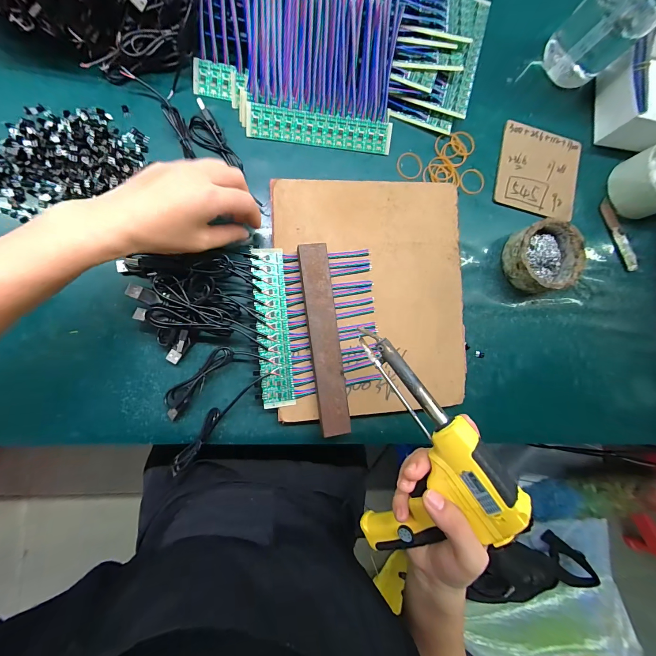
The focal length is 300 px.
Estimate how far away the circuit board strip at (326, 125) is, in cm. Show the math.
Edge pixels: (244, 118), (390, 141)
Real span ~ 16.9 cm
Span in the image = sqrt((390 - 244)**2 + (141 - 118)**2) = 148 px
Distance = focal length * real span / span in the image = 300 * 16.9 / 148 = 34.3 cm
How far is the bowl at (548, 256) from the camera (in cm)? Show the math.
Edge pixels: (501, 256), (585, 256)
Real span ~ 10.4 cm
Span in the image = 585 - 501 = 84 px
Distance = focal length * real span / span in the image = 300 * 10.4 / 84 = 37.1 cm
